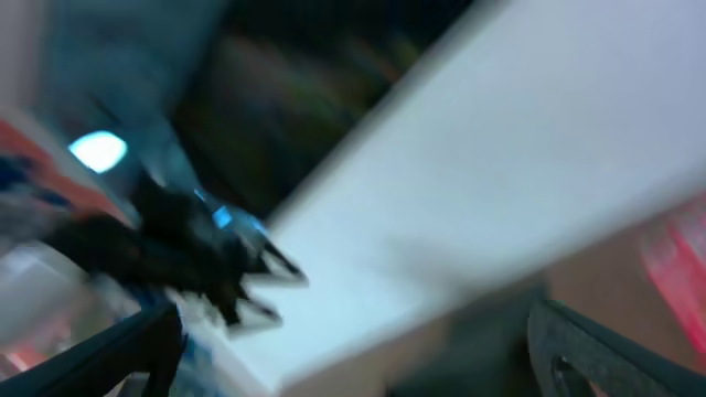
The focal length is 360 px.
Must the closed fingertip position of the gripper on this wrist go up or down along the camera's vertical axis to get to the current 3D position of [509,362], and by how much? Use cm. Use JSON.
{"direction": "down", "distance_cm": 15.4}

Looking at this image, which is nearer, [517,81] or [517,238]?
[517,81]

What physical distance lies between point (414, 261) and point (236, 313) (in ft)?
1.286

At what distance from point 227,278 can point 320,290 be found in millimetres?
478

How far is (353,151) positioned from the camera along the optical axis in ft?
2.324

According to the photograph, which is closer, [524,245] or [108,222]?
[108,222]

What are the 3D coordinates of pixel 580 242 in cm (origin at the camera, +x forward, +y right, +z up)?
(58.9, 38.3, -7.5)

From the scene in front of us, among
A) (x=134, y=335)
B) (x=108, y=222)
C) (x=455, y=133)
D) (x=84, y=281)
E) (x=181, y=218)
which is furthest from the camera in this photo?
(x=455, y=133)

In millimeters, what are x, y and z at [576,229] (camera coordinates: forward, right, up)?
(595, 380, -55)

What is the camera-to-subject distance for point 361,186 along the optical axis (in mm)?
729

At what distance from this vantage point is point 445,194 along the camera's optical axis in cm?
66.5

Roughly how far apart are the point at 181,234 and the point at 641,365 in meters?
0.456

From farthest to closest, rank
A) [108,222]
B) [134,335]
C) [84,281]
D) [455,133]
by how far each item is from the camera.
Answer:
[455,133] > [108,222] > [84,281] > [134,335]

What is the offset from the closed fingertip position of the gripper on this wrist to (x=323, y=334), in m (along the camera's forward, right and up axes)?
(0.853, -0.069, -0.331)

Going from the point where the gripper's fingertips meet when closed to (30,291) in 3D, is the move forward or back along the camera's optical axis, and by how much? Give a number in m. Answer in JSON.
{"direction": "forward", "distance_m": 0.240}

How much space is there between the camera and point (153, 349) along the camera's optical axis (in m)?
0.083

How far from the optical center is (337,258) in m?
0.825

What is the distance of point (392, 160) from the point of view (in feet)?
2.229

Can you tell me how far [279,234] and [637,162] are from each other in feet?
2.325

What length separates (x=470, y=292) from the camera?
720mm

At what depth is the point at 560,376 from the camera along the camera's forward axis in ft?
0.272

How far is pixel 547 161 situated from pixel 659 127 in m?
0.145

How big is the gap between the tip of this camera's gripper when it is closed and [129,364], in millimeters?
50

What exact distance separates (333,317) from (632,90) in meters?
0.750

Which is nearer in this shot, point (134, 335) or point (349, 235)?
point (134, 335)

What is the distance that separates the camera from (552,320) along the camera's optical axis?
0.085 meters

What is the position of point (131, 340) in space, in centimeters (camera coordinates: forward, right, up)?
(7.4, -4.6, -3.0)
